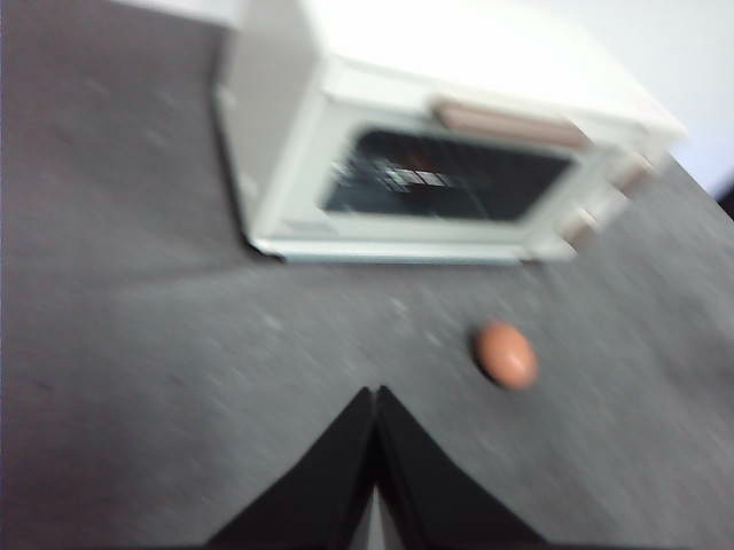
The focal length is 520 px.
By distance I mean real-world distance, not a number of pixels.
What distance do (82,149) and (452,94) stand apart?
318 mm

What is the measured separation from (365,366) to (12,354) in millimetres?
237

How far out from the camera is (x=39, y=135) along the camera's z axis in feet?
1.436

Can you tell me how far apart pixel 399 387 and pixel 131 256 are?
231mm

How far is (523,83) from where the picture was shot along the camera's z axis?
0.379 metres

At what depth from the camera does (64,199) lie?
0.407 m

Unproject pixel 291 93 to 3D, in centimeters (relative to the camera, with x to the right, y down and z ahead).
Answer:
(-5.4, -11.9, 33.9)

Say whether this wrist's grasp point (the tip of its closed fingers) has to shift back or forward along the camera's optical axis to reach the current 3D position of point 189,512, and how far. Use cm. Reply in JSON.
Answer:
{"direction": "forward", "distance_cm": 17.8}

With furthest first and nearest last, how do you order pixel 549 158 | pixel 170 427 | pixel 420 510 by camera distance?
pixel 549 158 → pixel 170 427 → pixel 420 510

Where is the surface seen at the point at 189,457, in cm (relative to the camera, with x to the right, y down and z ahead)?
(-11.4, 11.2, 32.1)

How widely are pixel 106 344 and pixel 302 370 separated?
134 millimetres

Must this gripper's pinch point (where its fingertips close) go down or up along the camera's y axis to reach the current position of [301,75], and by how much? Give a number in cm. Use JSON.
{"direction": "up", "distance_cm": 15.5}

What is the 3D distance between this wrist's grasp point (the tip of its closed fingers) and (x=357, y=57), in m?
0.240

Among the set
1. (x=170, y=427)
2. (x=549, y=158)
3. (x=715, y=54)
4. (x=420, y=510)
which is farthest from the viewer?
(x=715, y=54)

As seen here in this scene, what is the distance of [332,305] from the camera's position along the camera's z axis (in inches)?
17.55

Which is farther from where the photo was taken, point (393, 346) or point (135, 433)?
point (393, 346)

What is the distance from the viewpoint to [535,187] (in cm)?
47.1

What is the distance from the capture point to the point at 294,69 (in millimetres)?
336

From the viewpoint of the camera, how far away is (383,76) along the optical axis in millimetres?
319

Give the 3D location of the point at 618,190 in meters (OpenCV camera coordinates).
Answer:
(0.235, -0.082, 0.507)

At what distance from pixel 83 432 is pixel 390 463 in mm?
286

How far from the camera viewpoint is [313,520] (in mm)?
71

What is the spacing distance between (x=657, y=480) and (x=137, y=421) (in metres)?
0.434

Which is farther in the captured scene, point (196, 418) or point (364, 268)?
point (364, 268)

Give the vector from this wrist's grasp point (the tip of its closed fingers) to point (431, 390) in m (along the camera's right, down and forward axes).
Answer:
(0.045, 0.065, 0.307)

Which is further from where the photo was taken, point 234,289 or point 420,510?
point 234,289

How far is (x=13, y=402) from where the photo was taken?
11.85 inches
